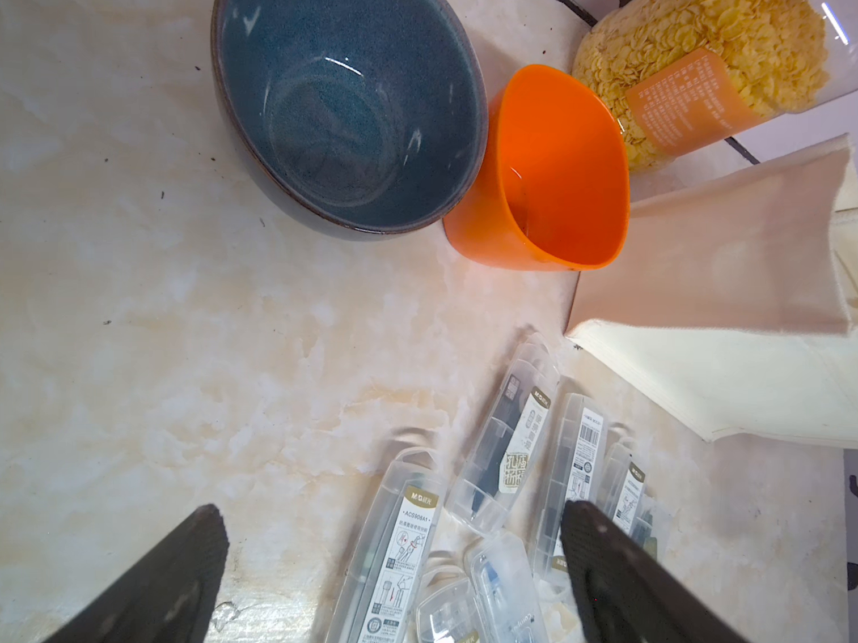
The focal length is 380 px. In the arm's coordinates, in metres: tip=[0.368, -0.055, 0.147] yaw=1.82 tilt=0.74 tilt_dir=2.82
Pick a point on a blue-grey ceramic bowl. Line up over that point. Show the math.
Blue-grey ceramic bowl: pixel (349, 81)
Where the gripper would land: (285, 443)
Gap right in the picture ~ 0.028 m
Gap up in the picture ~ 0.202 m
Picture right, in the arm's axes = (cos(yaw), sin(yaw)) = (cos(1.82), sin(1.82)) = (-0.247, 0.969)
Picture up, in the arm's axes = (-sin(yaw), cos(yaw)) = (-0.969, -0.247)
Move = gap right * picture right + gap up * picture up = 0.028 * (-0.247, 0.969) + 0.202 * (-0.969, -0.247) = (-0.203, -0.023) m
Target = tip + move = (0.368, -0.055) + (-0.203, -0.023) = (0.165, -0.078) m
Distance to move = sqrt((-0.203)**2 + (-0.023)**2) = 0.204 m
Lined up to begin with (within 0.02 m)? 0.204 >= 0.02, so no
